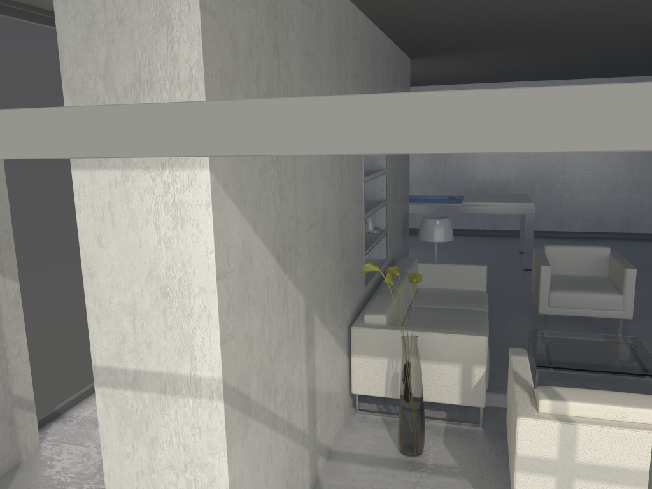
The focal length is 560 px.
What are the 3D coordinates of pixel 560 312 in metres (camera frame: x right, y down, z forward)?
(2.03, 0.59, 4.89)

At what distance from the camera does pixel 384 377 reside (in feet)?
11.2

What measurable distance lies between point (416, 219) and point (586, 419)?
7623mm

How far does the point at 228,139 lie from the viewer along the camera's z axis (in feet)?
1.66

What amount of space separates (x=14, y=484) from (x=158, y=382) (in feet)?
5.52

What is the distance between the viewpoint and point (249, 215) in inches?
77.4

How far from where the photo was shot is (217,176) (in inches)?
67.7

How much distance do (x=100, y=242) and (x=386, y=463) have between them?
78.3 inches

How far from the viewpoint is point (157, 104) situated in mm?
517

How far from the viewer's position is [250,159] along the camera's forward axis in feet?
6.42

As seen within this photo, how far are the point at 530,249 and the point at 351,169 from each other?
173 inches

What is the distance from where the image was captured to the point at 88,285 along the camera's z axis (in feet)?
6.11

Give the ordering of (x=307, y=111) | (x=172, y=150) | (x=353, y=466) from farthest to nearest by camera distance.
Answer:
1. (x=353, y=466)
2. (x=172, y=150)
3. (x=307, y=111)

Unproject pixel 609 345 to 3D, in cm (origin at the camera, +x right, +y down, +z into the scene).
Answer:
(206, 73, 410)

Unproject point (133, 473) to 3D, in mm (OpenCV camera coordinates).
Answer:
(-669, 796, 1963)

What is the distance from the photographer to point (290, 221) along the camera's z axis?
238 cm

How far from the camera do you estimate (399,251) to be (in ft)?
18.2

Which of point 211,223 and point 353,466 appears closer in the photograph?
point 211,223

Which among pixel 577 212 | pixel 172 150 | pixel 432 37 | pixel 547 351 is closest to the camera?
pixel 172 150

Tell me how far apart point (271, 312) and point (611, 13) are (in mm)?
3249

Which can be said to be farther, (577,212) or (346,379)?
(577,212)

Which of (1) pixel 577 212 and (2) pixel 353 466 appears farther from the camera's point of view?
(1) pixel 577 212

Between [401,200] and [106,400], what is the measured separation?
13.3 ft
